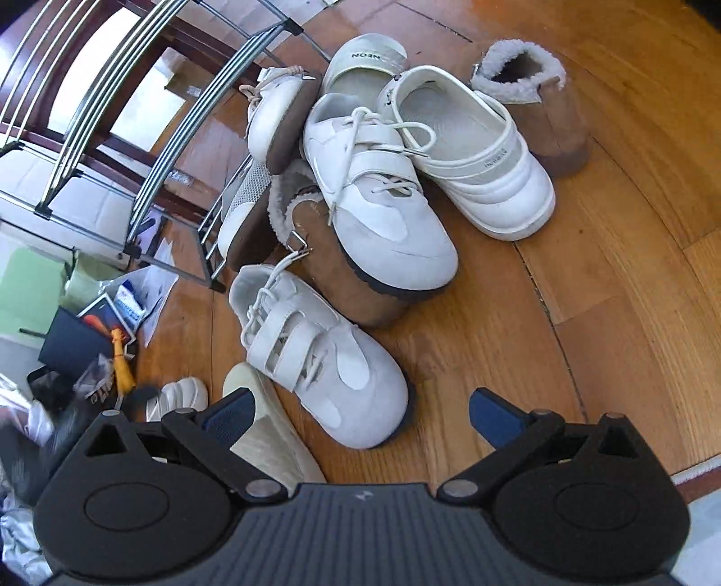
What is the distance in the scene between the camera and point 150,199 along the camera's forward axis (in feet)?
1.366

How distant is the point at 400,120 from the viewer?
0.922 ft

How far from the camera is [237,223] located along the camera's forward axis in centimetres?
40.4

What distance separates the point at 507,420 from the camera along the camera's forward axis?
9.5 centimetres

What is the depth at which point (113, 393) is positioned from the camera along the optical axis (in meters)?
0.691

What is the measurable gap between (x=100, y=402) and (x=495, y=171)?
0.922m

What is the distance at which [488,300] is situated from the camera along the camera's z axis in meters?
0.281

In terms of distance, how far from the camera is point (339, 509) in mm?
50

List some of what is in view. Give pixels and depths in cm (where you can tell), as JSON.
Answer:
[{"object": "white slip-on clog", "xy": [478, 153]}, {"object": "tan fleece-lined shoe", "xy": [343, 266]}, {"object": "slide marked NEON", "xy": [365, 59], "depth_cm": 37.5}]

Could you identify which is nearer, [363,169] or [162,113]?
[363,169]

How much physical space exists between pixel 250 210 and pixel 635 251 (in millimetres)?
424

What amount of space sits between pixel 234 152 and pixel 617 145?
0.871m

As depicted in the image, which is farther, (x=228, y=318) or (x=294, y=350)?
(x=228, y=318)

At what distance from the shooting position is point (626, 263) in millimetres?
206

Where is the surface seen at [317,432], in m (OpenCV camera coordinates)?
(-0.050, 0.137, 0.349)

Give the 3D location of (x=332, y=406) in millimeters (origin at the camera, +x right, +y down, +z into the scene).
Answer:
(-26, 85, 279)

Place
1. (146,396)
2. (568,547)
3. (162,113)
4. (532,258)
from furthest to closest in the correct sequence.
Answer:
(162,113) → (146,396) → (532,258) → (568,547)

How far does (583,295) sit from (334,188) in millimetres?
232
